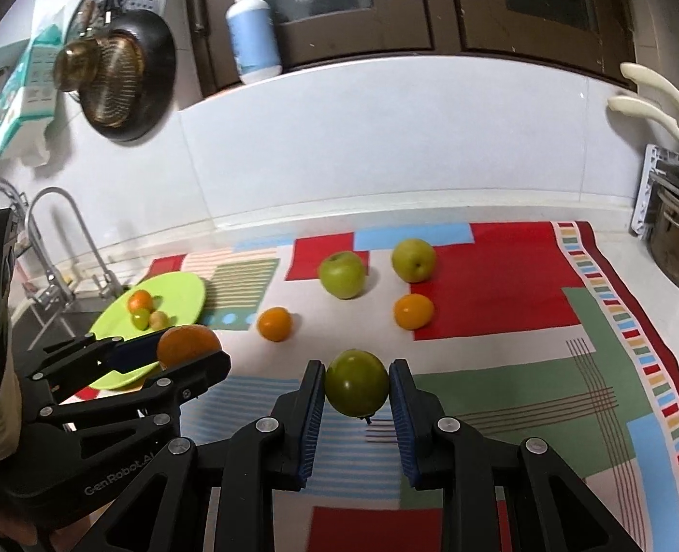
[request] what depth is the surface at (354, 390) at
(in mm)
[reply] 108 mm
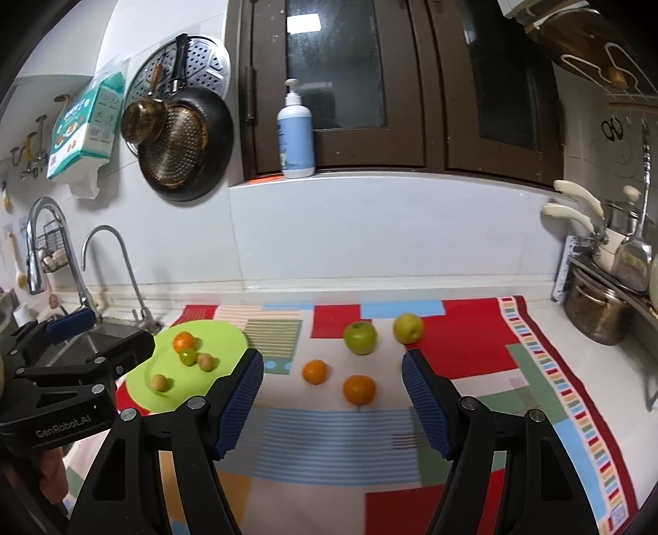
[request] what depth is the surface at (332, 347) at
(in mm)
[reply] 390 mm
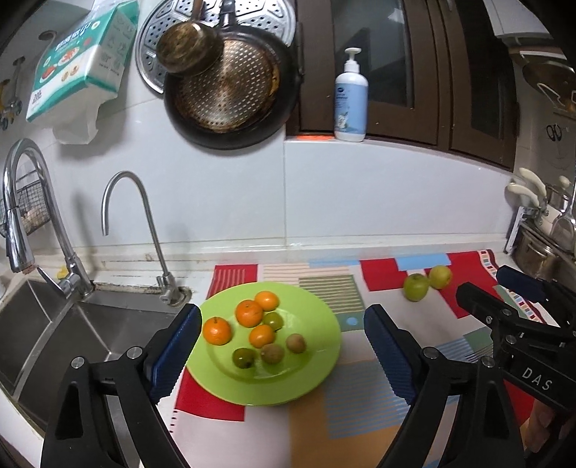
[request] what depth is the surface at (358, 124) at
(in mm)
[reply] 364 mm
